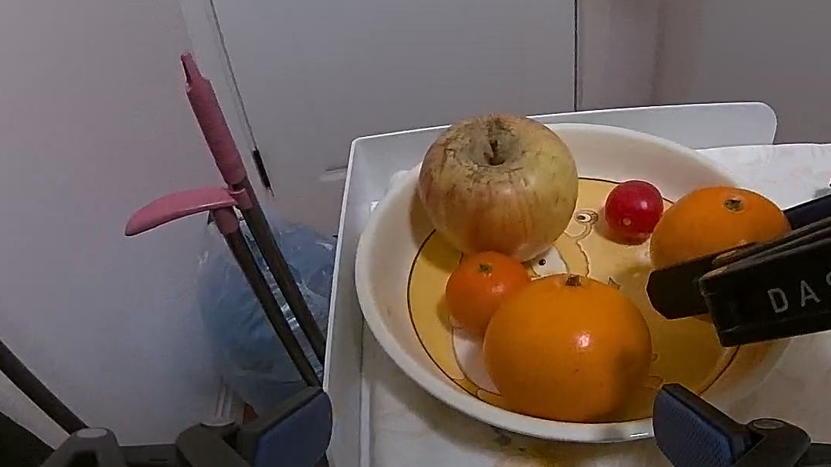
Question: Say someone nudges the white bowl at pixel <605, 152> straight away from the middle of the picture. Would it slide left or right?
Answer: right

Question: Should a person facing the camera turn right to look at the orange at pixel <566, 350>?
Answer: no

